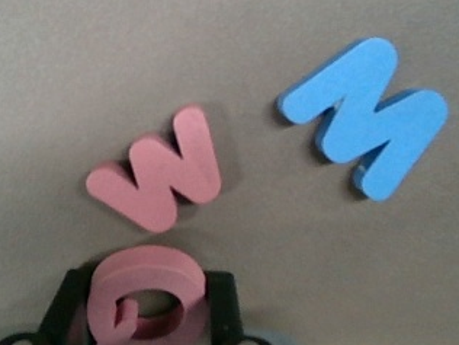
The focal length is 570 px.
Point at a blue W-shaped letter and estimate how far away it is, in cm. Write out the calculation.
Location: (388, 134)
Opposite edges: (323, 66), (418, 159)
Apparent size = √((418 − 323)² + (159 − 66)²) = 133 px
True size ≈ 3.5 cm
Depth = focal length × true size ÷ apparent size = 570 × 3.5 ÷ 133 = 15.0 cm
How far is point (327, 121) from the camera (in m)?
0.148
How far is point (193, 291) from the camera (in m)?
0.142
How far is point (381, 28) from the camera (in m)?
0.148
